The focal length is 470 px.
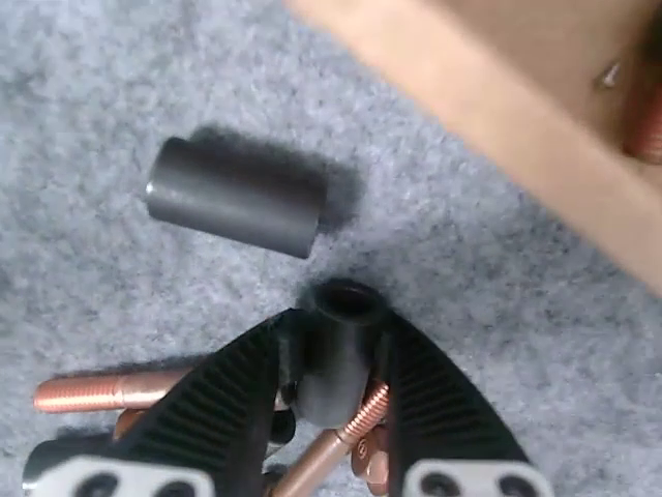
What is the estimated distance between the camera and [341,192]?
0.355 feet

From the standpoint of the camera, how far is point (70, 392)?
0.425 ft

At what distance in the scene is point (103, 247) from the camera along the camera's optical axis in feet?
0.38

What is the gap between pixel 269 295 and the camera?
0.400 feet

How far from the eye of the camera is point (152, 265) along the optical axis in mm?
118

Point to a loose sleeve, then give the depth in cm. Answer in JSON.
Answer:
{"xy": [233, 198], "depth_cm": 9.3}

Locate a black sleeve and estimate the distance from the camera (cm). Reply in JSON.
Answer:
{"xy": [333, 362], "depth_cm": 10.7}

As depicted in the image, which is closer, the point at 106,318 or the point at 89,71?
the point at 89,71

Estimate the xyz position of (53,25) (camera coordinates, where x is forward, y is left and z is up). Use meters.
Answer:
(0.093, 0.058, 0.045)

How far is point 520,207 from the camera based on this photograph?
109mm

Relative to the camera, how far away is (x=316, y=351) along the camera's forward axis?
10.8 cm

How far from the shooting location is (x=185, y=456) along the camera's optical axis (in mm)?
79

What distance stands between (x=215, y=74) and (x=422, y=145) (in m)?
0.05

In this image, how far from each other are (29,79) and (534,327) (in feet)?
0.44

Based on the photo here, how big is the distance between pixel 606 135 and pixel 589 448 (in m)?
0.10

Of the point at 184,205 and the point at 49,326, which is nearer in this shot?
the point at 184,205

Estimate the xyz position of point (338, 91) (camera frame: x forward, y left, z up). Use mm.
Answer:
(98, 0, 33)

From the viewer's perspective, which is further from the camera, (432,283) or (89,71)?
(432,283)

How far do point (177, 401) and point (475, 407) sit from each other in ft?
0.19
